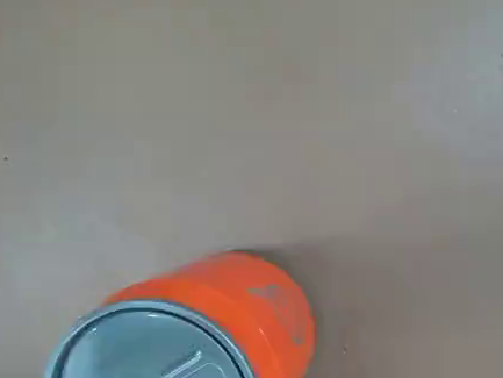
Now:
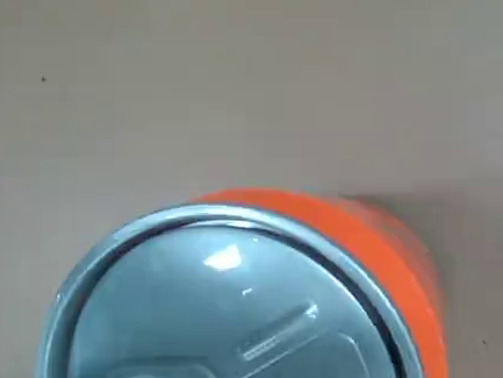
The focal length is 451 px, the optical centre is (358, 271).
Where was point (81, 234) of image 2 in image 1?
[45, 276]
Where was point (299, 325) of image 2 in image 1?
[192, 361]
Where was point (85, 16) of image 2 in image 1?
[40, 113]
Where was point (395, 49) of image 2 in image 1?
[275, 147]
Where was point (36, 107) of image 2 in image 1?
[2, 180]
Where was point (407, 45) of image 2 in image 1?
[283, 145]
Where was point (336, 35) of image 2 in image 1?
[232, 135]
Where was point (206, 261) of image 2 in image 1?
[140, 329]
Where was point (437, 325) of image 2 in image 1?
[274, 353]
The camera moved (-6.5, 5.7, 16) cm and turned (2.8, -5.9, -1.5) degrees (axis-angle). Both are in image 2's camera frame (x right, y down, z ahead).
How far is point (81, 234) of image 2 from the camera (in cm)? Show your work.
Match in image 1: (45, 276)
Lens distortion: small
Corrected for the turn = (45, 276) rotated by (-2.8, 5.9, 1.5) degrees = (109, 290)
Shift in y = 290 - 234 = 56 px
Pixels from centre = 290 - 271 = 19 px
Depth = (focal length * move down - pixels from centre * move ahead) / shift = (451 * 5.7 - 19 * 16) / 56 = (2570.7 - 304) / 56 = 2266.7 / 56 = 40.5 cm
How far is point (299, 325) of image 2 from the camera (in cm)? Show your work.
Match in image 1: (192, 361)
Lens distortion: small
Corrected for the turn = (192, 361) rotated by (-2.8, 5.9, 1.5) degrees = (239, 377)
Shift in x = 239 - 299 = -60 px
Pixels from centre = 239 - 358 = -119 px
Depth = (focal length * move right - pixels from centre * move ahead) / shift = (451 * (-6.5) - (-119) * 16) / (-60) = (-2931.5 - (-1904)) / (-60) = -1027.5 / (-60) = 17.1 cm
